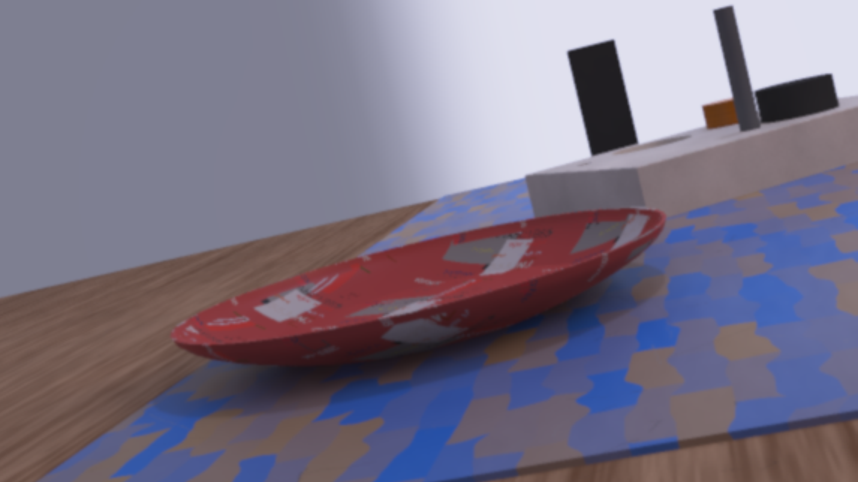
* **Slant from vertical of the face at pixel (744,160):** 0 deg
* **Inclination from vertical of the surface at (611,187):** 0 deg
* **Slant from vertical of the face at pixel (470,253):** 62 deg
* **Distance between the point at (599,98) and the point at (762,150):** 29.7 cm
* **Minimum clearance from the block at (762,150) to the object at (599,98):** 16.5 cm
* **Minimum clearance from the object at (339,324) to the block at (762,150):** 6.3 cm
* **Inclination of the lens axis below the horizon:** 6 deg
